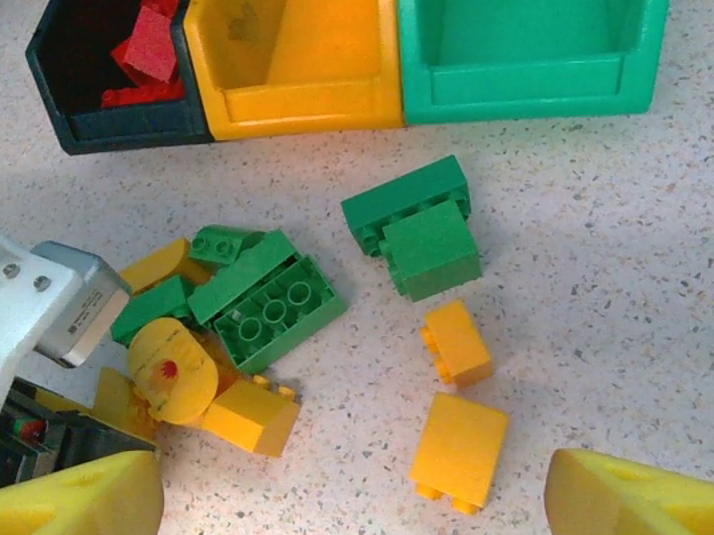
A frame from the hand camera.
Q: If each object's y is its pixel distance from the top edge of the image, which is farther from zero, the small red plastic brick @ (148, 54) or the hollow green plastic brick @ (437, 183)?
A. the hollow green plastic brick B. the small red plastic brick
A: A. the hollow green plastic brick
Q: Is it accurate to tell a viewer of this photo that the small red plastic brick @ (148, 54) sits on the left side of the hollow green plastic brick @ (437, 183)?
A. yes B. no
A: A. yes
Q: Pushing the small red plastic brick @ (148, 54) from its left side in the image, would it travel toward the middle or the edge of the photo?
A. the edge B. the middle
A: B. the middle
